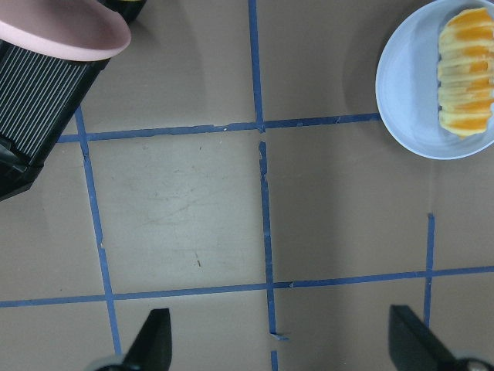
gripper lateral delta to the pink plate at (74, 30) = Left by 7 in.
wrist cam up-down from the gripper axis to the pink plate at (74, 30) = Up by 7 in.
forward distance from the gripper tips along the tool axis to the pink plate at (74, 30) = 9 in.
